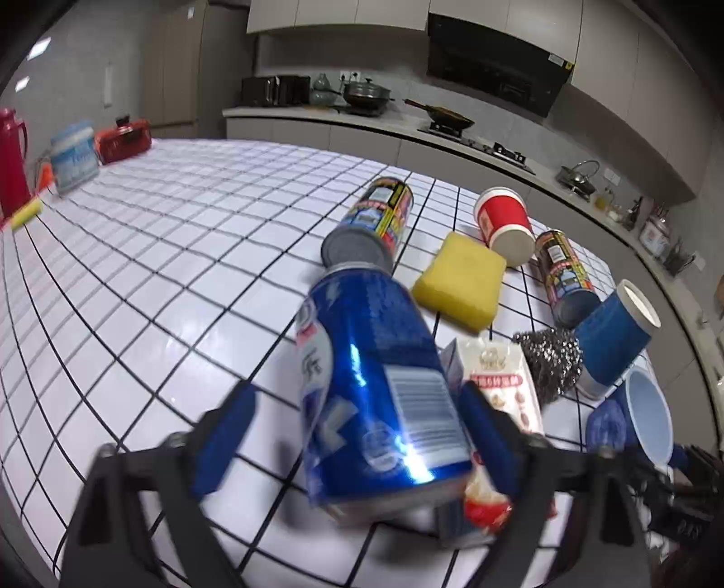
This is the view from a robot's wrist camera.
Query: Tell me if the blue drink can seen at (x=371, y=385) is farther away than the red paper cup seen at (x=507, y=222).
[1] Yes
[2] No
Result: 2
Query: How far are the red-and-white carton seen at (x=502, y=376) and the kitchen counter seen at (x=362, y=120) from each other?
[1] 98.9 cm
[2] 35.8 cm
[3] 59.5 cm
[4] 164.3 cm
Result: 4
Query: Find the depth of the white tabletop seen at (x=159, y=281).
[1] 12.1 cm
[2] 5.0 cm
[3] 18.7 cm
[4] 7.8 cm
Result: 3
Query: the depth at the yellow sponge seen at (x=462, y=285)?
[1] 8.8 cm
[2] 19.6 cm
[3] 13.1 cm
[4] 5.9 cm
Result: 2
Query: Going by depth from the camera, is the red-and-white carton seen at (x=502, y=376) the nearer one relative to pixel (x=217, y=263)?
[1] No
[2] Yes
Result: 2
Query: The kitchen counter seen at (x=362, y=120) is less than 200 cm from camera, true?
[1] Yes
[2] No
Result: 1
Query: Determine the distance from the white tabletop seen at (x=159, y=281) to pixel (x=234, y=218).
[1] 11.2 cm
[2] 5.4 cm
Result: 1
